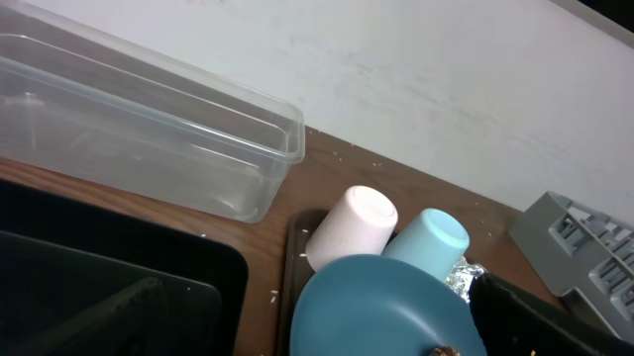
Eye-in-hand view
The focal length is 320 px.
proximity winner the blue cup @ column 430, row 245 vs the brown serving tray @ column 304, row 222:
The blue cup.
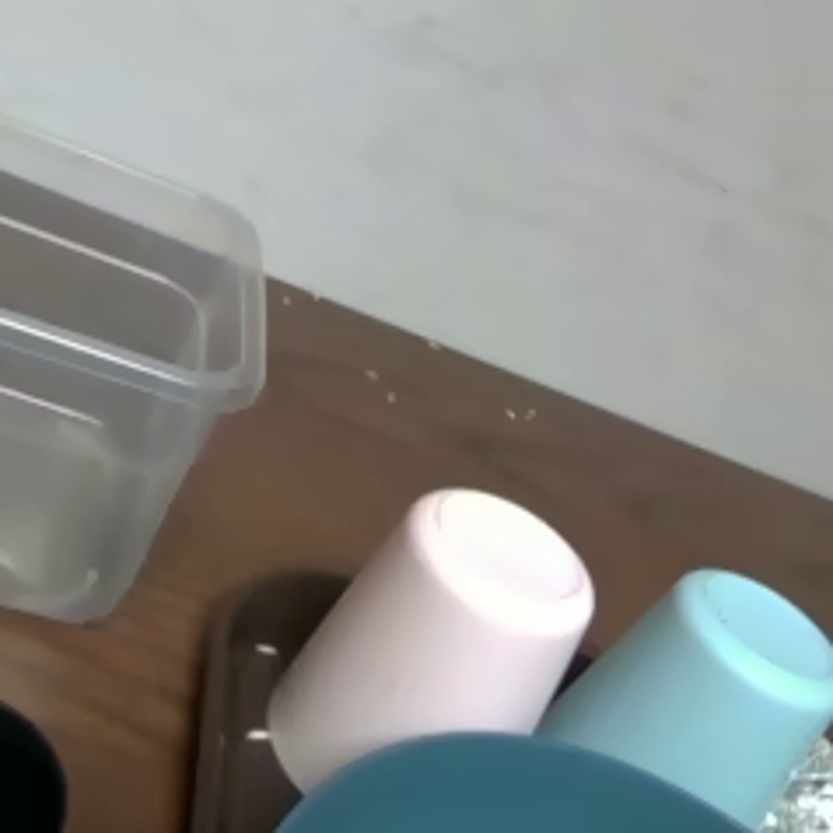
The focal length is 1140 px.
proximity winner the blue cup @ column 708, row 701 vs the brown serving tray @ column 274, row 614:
The blue cup.
